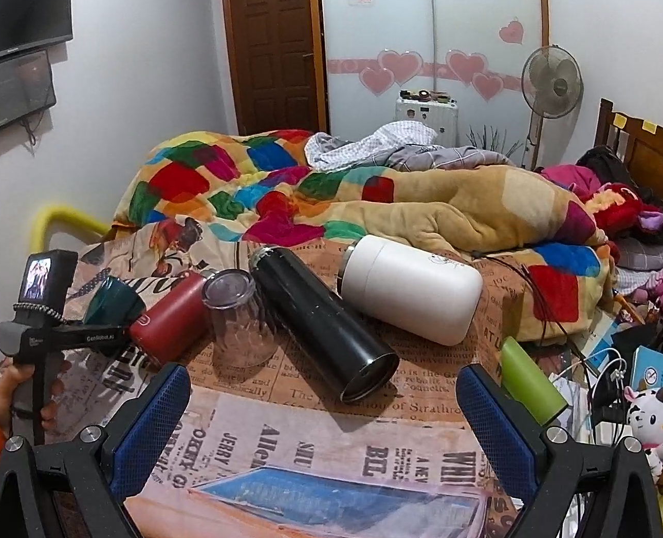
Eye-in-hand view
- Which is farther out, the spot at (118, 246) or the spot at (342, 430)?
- the spot at (118, 246)
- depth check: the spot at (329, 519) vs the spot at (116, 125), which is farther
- the spot at (116, 125)
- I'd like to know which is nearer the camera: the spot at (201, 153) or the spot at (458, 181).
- the spot at (458, 181)
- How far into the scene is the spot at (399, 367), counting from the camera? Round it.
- 30 cm
